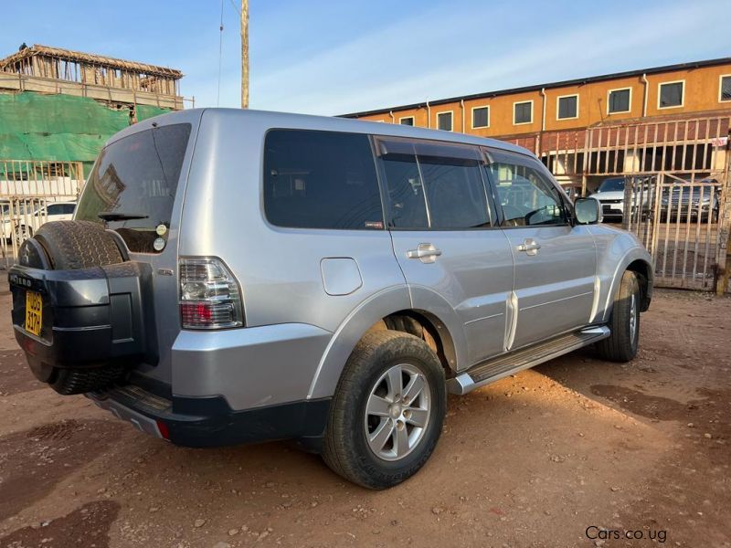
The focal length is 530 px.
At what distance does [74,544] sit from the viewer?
242cm

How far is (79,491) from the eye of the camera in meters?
2.88

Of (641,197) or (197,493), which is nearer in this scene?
(197,493)

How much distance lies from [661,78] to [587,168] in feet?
59.0

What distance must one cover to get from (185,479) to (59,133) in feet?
77.5

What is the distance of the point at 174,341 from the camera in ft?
7.33

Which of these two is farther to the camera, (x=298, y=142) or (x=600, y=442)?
(x=600, y=442)

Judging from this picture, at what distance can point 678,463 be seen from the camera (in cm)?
306

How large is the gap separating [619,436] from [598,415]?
0.34 metres

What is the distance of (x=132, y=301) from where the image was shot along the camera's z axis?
2.36 m

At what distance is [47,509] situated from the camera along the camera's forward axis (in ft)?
8.90

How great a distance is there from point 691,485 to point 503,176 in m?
2.22

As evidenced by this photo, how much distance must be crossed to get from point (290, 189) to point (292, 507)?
160 cm

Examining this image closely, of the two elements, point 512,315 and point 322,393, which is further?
point 512,315

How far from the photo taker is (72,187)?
14039 millimetres

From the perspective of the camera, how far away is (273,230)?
2355 millimetres

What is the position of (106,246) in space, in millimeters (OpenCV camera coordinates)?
(-1232, -133, 2518)

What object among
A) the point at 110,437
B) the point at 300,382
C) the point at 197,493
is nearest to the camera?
the point at 300,382

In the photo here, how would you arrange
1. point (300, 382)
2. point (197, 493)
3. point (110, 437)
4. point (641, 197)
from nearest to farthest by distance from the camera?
point (300, 382) < point (197, 493) < point (110, 437) < point (641, 197)

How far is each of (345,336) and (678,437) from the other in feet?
7.92

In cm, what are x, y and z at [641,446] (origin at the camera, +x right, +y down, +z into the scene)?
(171, 107, 328)

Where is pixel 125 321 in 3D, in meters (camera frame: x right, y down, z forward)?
(-1.06, 0.21, 2.35)

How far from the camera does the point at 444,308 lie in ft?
9.90
